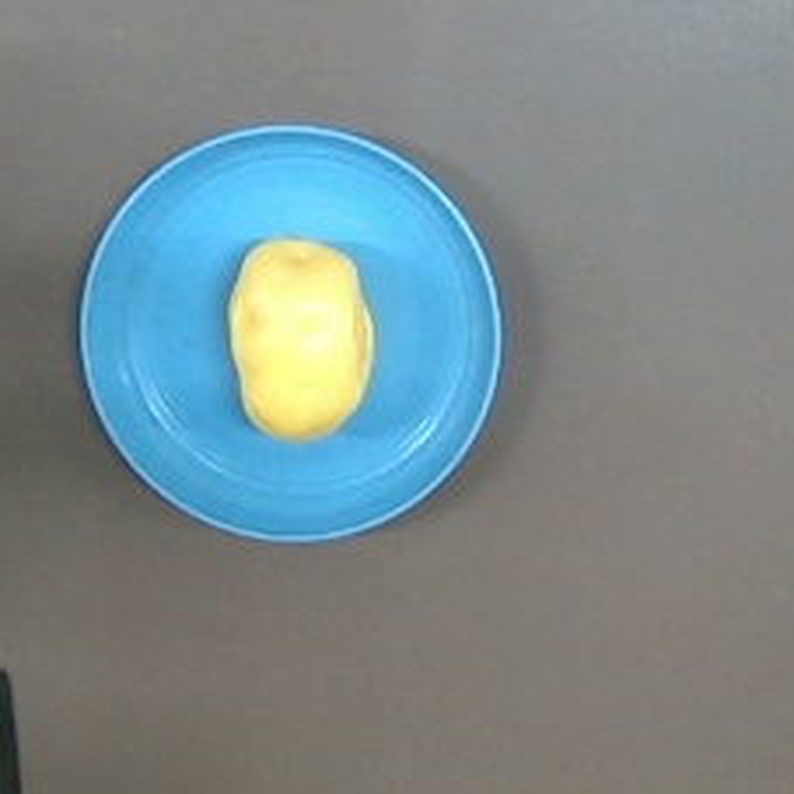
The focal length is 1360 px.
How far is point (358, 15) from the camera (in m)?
0.645
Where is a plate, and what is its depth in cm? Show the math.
Pixel: (243, 190)
Edges: (82, 334), (498, 334)
Size in the image = 498 - 82 = 416 px
Real size ~ 19.8 cm
Depth = focal length * real size / size in the image = 1360 * 19.8 / 416 = 64.7 cm
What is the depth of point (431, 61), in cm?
64.6
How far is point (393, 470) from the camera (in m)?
0.649
